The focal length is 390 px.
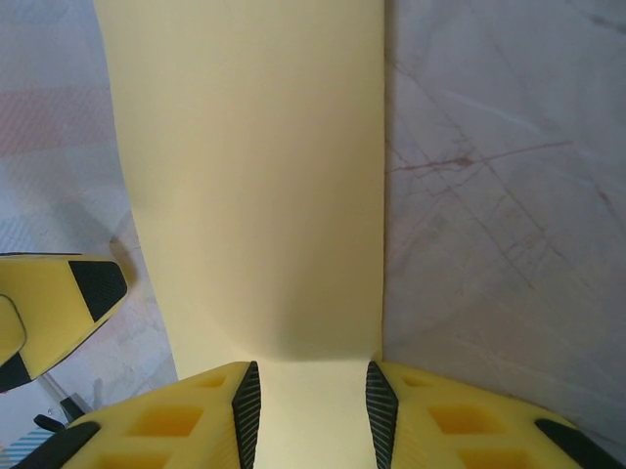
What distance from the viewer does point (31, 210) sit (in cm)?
25.2

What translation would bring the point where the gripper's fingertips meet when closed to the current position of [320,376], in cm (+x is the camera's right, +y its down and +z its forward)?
(0.2, 0.4, 1.4)

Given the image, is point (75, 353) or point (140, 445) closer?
point (140, 445)

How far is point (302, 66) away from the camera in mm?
73

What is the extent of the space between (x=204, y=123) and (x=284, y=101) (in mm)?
29

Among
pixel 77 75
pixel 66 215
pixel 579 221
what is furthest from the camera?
pixel 66 215

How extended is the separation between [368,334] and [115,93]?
10.9 cm

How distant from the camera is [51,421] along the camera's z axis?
1.457 ft

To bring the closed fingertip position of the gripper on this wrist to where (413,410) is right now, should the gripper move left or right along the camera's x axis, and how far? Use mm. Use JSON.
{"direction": "right", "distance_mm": 16}

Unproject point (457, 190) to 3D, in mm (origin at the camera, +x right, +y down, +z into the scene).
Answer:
(25, -8, 63)

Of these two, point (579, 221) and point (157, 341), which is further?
point (157, 341)

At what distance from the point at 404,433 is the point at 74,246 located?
216mm

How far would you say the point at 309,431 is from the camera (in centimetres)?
12.1

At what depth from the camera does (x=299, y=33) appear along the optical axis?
0.071 meters

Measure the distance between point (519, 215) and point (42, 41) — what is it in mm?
176

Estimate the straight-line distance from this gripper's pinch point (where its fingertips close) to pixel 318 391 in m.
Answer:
0.020

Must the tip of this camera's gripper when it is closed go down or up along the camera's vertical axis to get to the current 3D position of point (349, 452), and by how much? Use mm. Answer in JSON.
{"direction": "down", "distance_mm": 28}

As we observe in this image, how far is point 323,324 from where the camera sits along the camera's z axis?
0.098m

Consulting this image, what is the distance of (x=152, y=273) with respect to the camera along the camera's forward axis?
157 mm

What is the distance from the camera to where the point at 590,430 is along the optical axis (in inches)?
2.50

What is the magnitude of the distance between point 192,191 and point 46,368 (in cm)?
11.9

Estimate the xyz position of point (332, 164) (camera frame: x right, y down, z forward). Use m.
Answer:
(0.005, -0.014, 0.078)

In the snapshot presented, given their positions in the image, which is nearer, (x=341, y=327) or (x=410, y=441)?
(x=410, y=441)

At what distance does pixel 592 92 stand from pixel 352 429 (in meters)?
0.096

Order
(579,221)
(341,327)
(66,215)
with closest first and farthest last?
(579,221)
(341,327)
(66,215)

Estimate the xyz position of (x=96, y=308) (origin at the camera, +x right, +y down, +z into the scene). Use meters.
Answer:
(-0.091, 0.031, 0.165)

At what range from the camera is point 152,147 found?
0.121 m
